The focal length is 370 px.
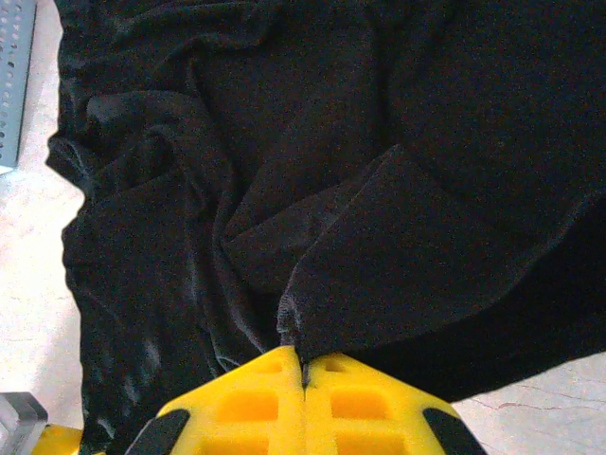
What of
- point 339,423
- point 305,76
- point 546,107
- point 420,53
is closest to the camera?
point 339,423

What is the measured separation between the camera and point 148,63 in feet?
1.18

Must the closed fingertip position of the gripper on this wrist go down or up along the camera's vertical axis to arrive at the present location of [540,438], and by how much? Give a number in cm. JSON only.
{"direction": "down", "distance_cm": 7.4}

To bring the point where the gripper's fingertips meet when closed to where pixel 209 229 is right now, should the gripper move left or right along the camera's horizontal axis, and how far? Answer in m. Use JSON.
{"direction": "left", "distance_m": 0.072}

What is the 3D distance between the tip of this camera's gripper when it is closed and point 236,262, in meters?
0.18

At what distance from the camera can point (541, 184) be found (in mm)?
189

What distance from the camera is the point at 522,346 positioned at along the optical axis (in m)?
0.17

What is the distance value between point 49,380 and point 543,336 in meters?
0.48

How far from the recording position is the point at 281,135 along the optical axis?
0.914ft

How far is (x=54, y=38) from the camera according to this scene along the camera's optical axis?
1.701 ft

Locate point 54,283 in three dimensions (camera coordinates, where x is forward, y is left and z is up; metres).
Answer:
(0.436, 0.289, -0.065)

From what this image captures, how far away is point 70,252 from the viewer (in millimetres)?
375

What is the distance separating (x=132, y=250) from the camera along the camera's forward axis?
13.56 inches

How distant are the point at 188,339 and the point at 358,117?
0.21 metres

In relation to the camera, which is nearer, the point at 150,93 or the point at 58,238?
the point at 150,93

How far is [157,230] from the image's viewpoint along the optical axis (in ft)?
1.10

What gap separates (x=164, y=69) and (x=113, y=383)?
11.47 inches

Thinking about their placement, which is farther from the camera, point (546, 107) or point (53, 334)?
point (53, 334)

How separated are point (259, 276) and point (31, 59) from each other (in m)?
0.55

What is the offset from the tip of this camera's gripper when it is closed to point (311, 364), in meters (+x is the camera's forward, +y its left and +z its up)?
(-0.013, -0.001, 0.006)

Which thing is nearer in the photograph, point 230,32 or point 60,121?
point 230,32

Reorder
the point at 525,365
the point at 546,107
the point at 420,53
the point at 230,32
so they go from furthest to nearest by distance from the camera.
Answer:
the point at 230,32, the point at 420,53, the point at 546,107, the point at 525,365

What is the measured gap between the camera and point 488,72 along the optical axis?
218mm

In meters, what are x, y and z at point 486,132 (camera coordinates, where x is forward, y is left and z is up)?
(0.209, -0.106, 0.055)

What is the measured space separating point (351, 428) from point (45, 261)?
506mm

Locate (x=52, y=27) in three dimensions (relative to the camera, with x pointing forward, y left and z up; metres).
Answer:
(0.526, 0.351, 0.288)

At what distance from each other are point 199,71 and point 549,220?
292 mm
